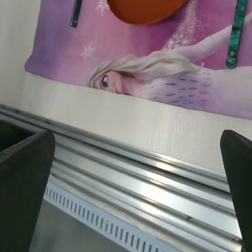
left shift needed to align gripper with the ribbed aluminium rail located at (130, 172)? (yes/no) yes
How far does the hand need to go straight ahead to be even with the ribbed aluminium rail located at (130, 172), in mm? about 113 millimeters
